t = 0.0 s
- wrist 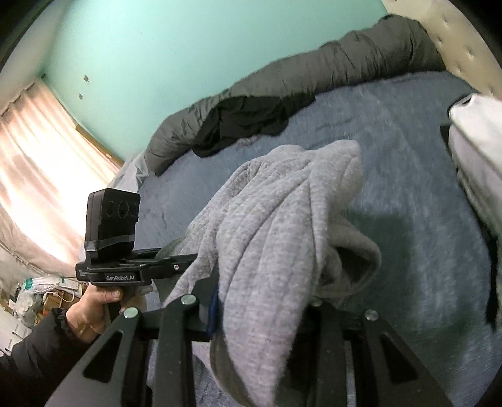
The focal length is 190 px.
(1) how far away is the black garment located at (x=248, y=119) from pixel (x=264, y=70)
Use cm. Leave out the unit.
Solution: 35.0
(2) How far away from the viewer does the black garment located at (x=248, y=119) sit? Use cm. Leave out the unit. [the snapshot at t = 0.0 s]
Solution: 75.2
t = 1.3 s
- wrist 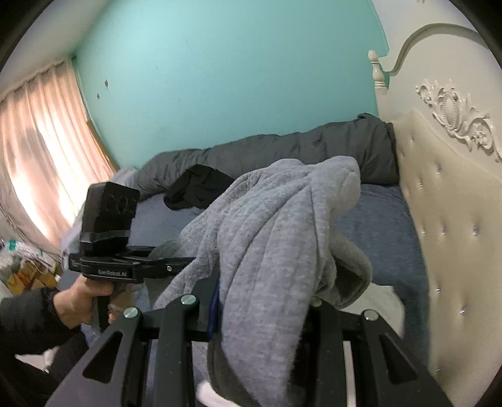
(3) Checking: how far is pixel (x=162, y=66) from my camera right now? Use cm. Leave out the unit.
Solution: 92.8
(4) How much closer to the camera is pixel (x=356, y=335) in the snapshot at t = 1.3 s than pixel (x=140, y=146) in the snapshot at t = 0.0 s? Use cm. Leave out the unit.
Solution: 145.0
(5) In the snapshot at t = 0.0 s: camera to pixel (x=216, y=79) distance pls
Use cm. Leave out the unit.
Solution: 94.1
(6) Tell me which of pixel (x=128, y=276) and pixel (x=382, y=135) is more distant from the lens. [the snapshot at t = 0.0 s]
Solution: pixel (x=382, y=135)
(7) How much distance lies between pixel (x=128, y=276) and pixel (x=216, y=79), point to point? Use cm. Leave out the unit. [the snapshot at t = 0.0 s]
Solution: 117.9
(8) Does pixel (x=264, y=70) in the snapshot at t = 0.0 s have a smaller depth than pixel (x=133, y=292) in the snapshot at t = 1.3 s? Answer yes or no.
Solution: no
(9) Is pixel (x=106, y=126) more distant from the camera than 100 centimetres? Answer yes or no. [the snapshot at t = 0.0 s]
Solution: yes
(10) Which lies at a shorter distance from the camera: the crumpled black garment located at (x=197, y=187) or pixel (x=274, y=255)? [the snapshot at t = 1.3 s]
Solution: pixel (x=274, y=255)
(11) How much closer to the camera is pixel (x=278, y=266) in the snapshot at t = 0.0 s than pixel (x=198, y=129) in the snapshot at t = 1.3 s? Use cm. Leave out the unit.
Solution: 114.5
